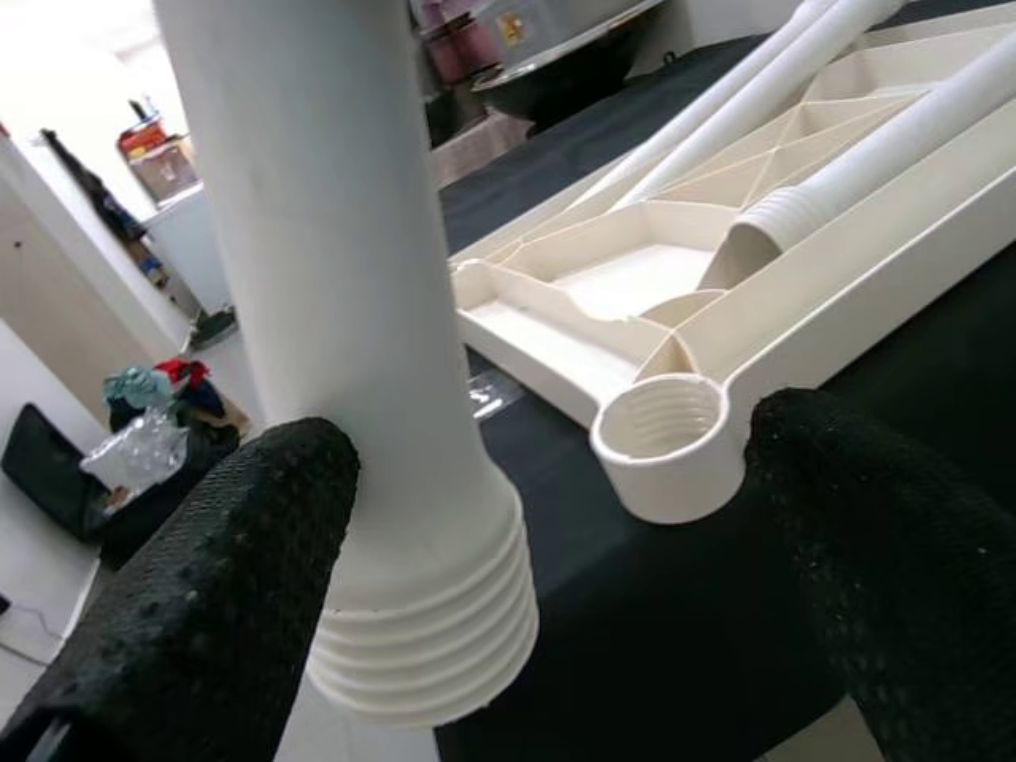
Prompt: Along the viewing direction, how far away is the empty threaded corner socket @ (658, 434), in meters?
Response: 0.244 m

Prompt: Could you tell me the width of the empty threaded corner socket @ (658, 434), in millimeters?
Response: 47 mm

